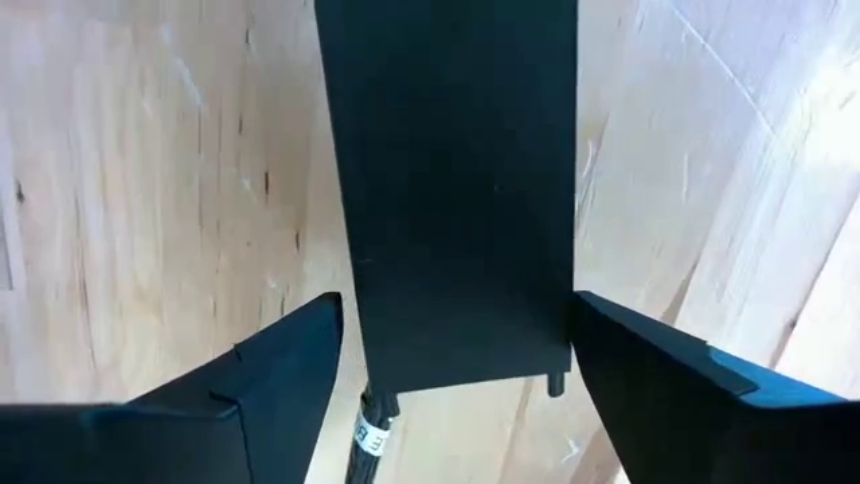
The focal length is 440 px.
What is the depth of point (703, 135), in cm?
13.2
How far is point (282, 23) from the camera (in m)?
0.120
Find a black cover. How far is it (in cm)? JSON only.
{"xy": [452, 69], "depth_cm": 9.0}
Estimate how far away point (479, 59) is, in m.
0.090
